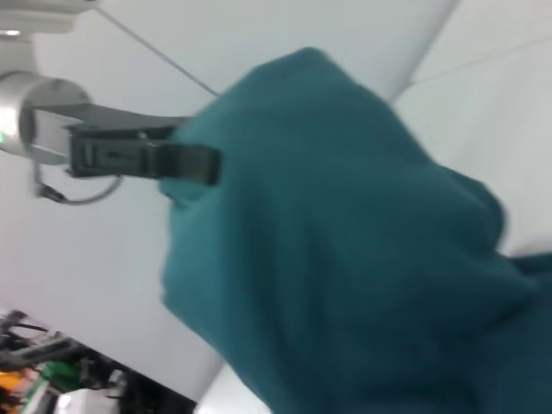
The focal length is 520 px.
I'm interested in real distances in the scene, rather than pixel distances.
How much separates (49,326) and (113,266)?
124mm

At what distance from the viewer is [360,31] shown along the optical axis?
0.828 metres

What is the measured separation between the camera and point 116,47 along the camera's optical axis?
2.436 ft

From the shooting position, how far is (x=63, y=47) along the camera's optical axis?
726mm

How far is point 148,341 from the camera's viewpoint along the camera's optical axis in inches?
31.61

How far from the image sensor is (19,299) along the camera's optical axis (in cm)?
75.2

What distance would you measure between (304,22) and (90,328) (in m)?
0.561

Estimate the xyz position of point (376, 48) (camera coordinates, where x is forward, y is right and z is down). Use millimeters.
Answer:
(838, 153, -256)

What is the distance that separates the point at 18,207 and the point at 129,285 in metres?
0.189

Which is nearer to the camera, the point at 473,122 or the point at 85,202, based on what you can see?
the point at 473,122

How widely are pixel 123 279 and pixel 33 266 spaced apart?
12.4cm

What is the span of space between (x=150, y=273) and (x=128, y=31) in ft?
1.156

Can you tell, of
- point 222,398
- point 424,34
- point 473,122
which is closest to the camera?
point 473,122

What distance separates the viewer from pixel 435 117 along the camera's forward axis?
635 millimetres

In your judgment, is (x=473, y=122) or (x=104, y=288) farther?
(x=104, y=288)

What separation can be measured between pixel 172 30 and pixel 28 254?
0.380 metres

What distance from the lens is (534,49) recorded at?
53.0 cm

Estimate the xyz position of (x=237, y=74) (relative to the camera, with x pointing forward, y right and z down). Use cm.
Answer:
(78.9, -6.5, -20.3)

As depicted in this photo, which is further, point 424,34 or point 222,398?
point 424,34

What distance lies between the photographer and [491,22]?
656 millimetres

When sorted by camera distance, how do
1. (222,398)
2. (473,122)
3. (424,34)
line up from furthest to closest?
(424,34), (222,398), (473,122)

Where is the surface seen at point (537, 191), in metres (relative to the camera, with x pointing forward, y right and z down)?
(0.402, 0.196, -0.014)

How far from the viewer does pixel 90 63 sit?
2.419ft
